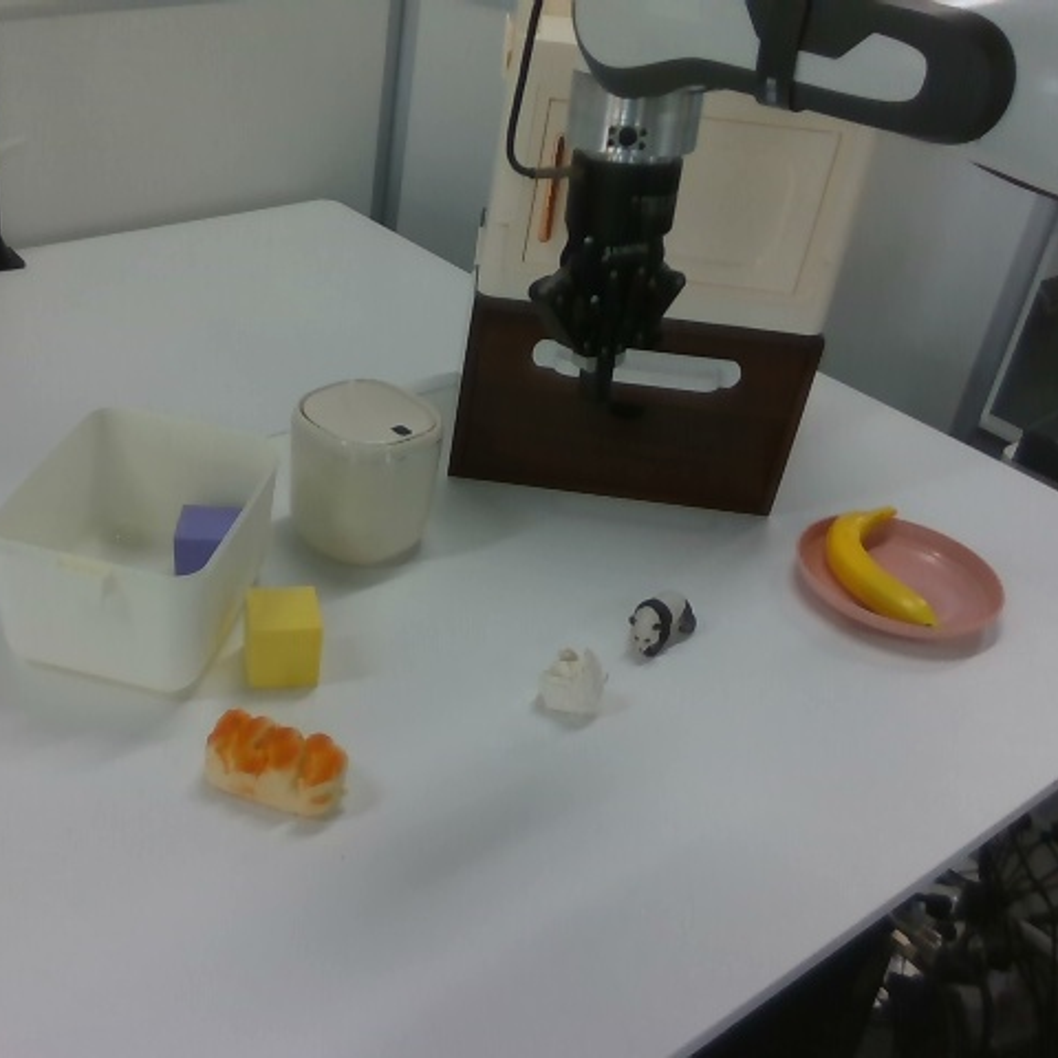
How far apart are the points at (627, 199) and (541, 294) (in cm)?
8.5
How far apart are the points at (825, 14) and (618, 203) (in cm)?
24.5
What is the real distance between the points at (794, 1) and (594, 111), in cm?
21.7
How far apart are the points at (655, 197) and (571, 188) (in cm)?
5.8
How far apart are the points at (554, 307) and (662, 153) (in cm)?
12.3
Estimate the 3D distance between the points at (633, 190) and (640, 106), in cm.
5.5
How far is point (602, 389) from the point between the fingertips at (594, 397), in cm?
1.4
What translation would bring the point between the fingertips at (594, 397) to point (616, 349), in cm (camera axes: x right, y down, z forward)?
1.1, -3.3, -2.6
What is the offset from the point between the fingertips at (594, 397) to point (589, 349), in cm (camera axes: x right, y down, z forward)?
-0.9, -3.2, -3.2
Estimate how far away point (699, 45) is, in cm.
71.3
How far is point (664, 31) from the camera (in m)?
0.722
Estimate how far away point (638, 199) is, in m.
0.898
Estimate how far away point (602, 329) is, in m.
0.960
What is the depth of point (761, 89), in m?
0.698
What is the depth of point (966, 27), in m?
0.625
